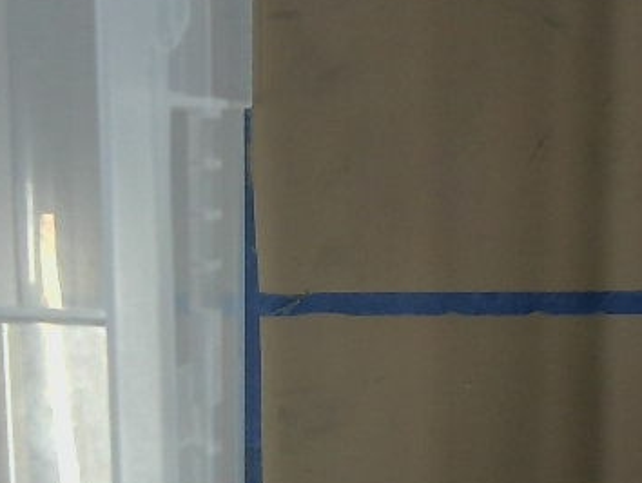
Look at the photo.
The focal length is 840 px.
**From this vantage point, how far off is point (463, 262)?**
34.7 cm from the camera.

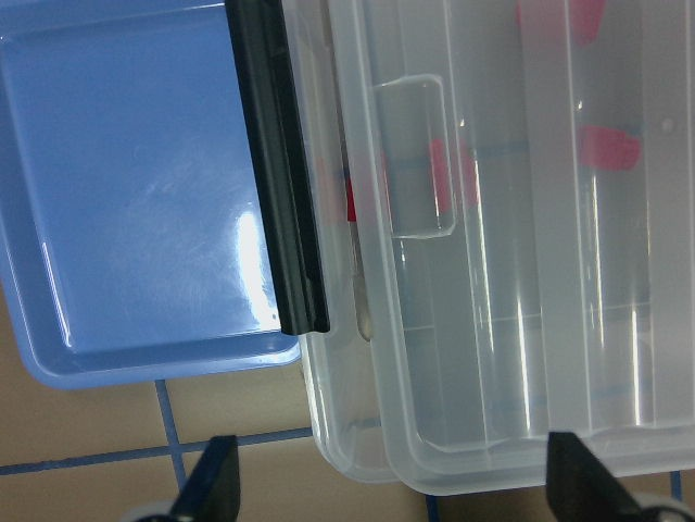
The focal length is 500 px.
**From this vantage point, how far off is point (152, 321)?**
46.2 cm from the camera.

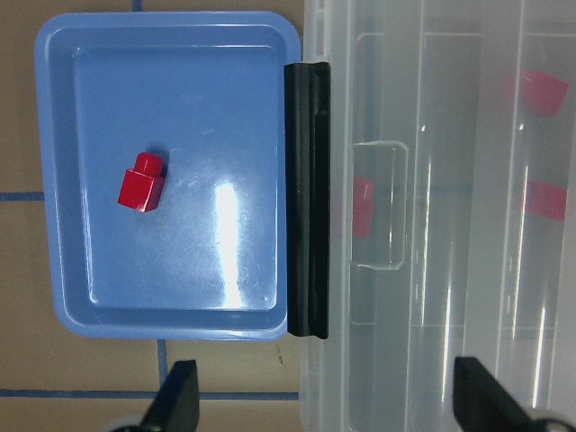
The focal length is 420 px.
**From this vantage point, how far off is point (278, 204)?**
44.5 cm from the camera.

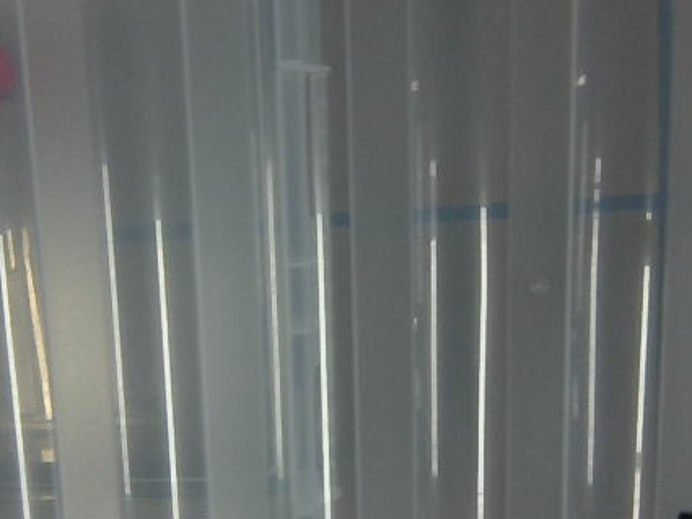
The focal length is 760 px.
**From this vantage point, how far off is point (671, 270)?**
45.9 cm from the camera.

